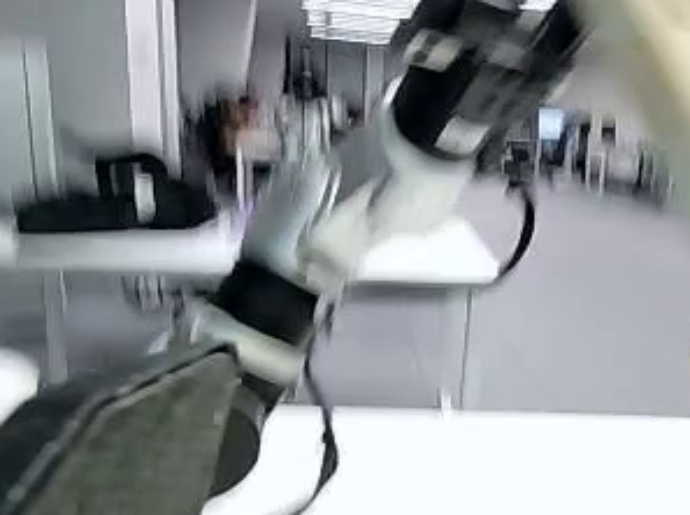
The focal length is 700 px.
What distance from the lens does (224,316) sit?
38.0 centimetres

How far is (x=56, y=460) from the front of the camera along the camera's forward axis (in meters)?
0.068

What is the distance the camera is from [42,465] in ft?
0.219

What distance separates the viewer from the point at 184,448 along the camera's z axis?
0.088 metres

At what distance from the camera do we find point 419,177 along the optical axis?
318mm

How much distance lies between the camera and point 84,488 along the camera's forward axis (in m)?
0.070

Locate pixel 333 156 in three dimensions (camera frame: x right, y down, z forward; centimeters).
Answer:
(-0.5, -4.8, 34.9)

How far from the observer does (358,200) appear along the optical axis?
34.4 centimetres

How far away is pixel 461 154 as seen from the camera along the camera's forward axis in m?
0.302

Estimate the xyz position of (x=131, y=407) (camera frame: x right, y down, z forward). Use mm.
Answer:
(-21, 15, 77)

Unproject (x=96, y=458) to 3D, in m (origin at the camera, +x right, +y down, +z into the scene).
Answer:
(-0.023, 0.019, 0.071)

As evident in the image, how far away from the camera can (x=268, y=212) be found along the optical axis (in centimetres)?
37.6
